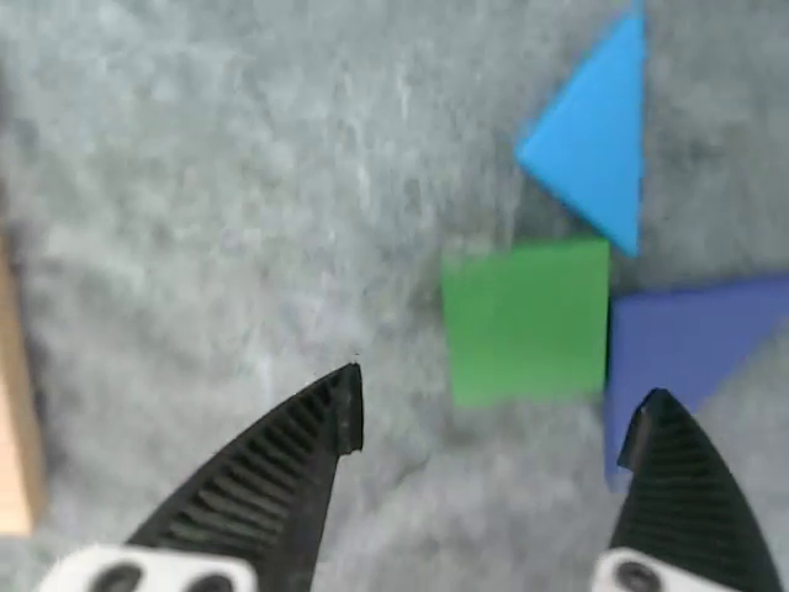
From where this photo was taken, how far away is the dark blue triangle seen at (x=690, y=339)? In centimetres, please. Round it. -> 13 cm
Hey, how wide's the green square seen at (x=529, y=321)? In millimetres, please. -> 36 mm
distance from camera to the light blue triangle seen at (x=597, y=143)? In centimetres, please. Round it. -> 12 cm
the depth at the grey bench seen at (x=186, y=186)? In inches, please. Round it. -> 5 in
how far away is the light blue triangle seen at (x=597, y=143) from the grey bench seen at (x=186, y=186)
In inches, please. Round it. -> 3 in
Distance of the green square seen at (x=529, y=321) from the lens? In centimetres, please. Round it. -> 13 cm
